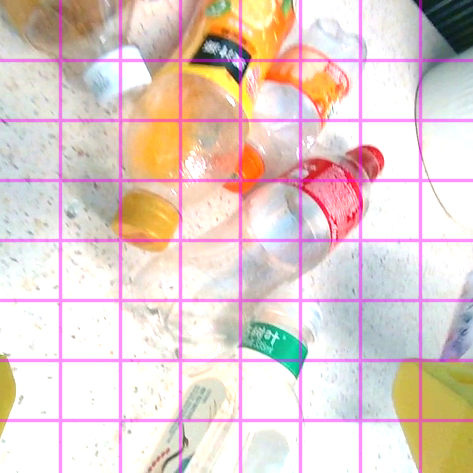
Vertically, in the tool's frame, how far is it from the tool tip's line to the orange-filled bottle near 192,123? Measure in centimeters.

3.8 cm up

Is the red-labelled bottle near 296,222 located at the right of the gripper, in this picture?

Yep

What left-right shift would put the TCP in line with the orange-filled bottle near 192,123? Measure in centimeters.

0.6 cm left

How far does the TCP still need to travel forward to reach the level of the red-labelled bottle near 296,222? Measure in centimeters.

Approx. 13.0 cm

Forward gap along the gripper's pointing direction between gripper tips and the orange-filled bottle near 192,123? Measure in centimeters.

Approx. 11.8 cm

